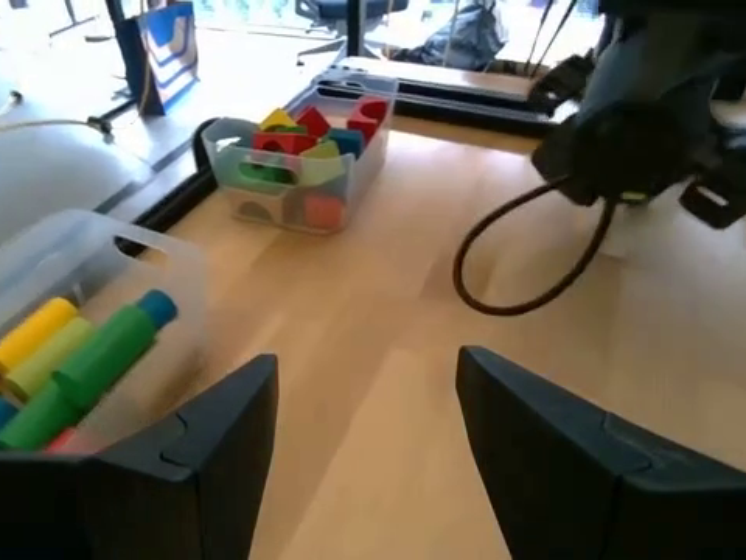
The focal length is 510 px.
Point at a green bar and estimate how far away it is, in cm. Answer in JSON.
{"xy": [25, 380], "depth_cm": 31.5}
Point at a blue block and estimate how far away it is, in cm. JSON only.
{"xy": [350, 140], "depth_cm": 45.2}
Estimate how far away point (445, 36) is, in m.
2.83
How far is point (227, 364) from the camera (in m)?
0.36
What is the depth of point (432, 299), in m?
0.40
